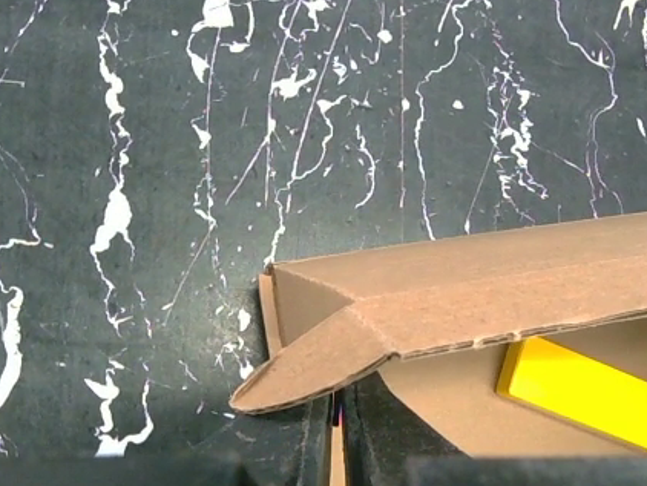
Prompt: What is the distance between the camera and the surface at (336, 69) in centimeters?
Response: 29.0 centimetres

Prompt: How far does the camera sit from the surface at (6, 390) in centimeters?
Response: 23.6 centimetres

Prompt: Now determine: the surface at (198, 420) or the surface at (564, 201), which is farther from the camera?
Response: the surface at (564, 201)

